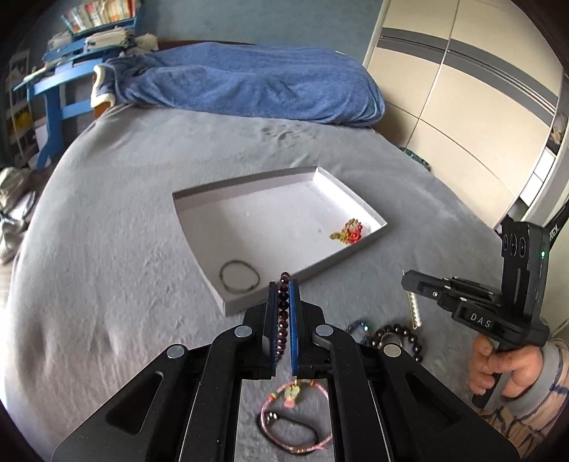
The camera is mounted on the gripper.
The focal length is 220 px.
Query: The point at column 176, row 267 or the point at column 330, row 247, which one's closer?
Result: The point at column 176, row 267, it seems.
Query: The grey tray at column 302, row 275 or the point at column 376, row 133, which one's closer?
Result: The grey tray at column 302, row 275, it seems.
Query: The point at column 120, row 250 or the grey bed at column 106, row 284, which one's closer?
Result: The grey bed at column 106, row 284, it seems.
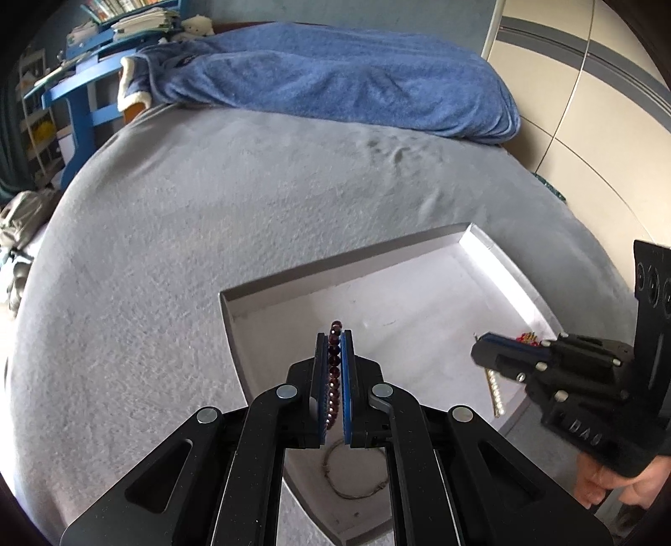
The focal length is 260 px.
Query: The point at column 248, row 182 or the point at column 282, row 248, which one's closer?
Result: The point at column 282, row 248, it seems.
Query: The point at column 368, row 391 or the point at column 255, row 74, which one's closer?
Result: The point at column 368, row 391, it seems.
Query: The point at column 343, row 344 or the point at column 420, row 72, which one's closer?
Result: The point at column 343, row 344, it seems.
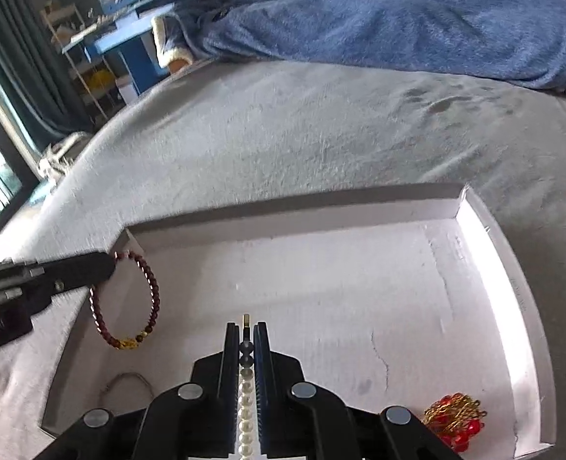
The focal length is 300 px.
Query: The point at column 267, row 128 or the point at column 365, row 289, which one's closer?
Result: The point at column 365, row 289, it seems.
Query: The bed at column 296, row 136 or the point at column 405, row 418, which one's closer?
Result: The point at column 405, row 418, it seems.
Query: The point at column 366, row 131 or the point at column 416, row 331, which one's closer?
Result: The point at column 416, row 331, it seems.
